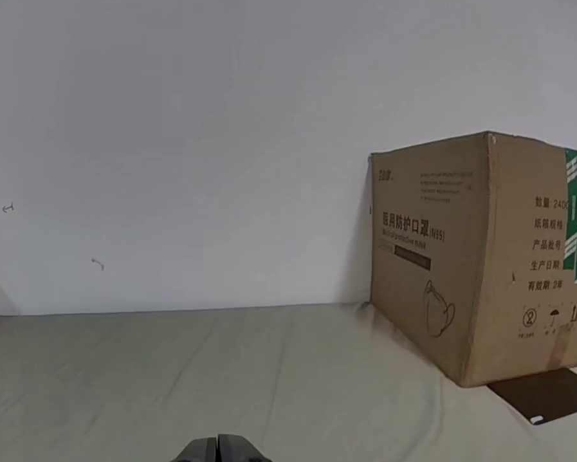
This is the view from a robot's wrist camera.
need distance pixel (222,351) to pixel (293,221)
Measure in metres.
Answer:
Just about 0.510 metres.
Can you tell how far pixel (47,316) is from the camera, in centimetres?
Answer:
102.5 centimetres.
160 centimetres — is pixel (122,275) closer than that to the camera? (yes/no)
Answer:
yes
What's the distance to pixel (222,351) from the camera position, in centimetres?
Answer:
Maybe 82.2 centimetres.
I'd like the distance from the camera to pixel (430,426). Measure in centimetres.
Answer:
It's roughly 53.3 centimetres from the lens.
